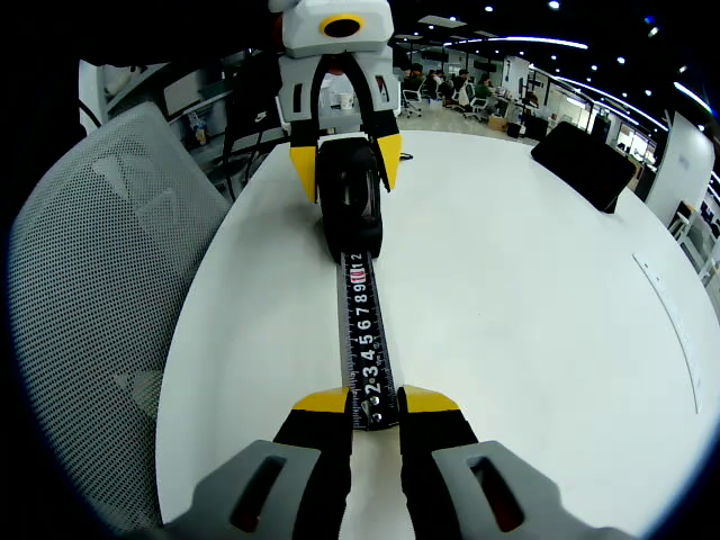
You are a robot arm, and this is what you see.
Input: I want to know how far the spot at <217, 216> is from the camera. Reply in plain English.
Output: Around 257 mm.
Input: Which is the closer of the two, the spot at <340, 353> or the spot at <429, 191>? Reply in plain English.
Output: the spot at <340, 353>
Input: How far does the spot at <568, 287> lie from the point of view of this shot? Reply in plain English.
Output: The spot at <568, 287> sits about 166 mm away.
